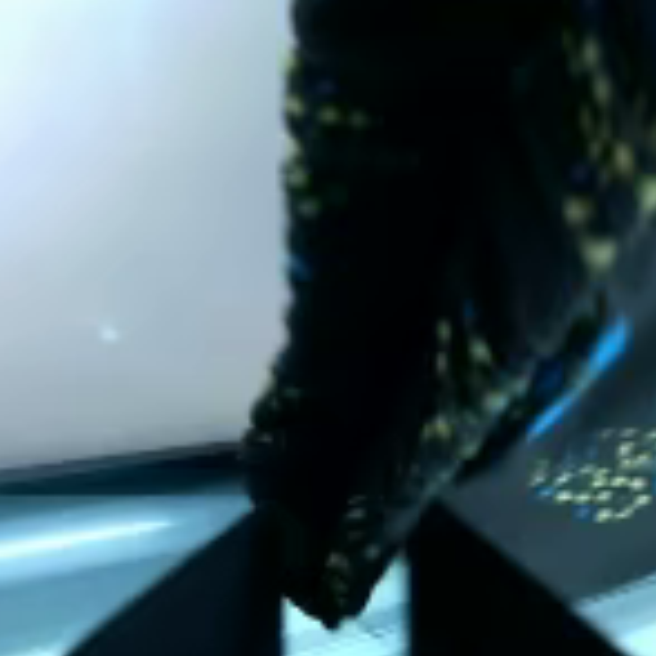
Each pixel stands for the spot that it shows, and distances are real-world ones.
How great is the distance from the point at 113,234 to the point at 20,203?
13mm

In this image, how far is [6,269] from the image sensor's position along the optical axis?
0.412 ft

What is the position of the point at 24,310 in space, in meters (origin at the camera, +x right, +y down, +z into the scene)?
(-0.037, -0.002, 0.130)

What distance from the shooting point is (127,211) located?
130 millimetres

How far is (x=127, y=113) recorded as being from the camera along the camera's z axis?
0.399 feet

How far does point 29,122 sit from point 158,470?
60 millimetres

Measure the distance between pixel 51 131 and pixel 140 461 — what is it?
0.184ft

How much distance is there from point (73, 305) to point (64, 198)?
15 millimetres

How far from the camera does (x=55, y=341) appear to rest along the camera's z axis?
0.135 metres

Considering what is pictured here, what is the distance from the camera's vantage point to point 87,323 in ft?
0.446

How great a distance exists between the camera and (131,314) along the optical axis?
13.9 centimetres

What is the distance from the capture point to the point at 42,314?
0.132m

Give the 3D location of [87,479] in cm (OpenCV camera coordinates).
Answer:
(-3.4, 2.2, 15.1)

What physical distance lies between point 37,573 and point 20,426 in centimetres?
2.3

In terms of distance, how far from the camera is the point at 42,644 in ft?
0.514

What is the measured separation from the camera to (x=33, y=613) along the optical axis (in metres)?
0.152

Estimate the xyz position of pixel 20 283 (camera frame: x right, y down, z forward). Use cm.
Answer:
(-3.7, -0.5, 12.8)

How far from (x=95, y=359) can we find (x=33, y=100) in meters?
0.037
